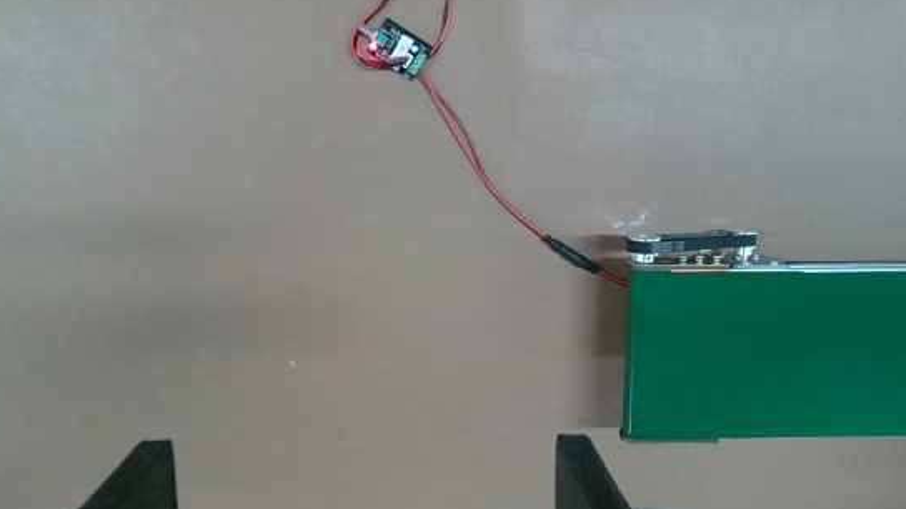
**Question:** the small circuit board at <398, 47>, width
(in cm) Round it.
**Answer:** My estimate is 5 cm.

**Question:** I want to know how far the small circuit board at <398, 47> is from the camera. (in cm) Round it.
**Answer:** Roughly 57 cm from the viewpoint.

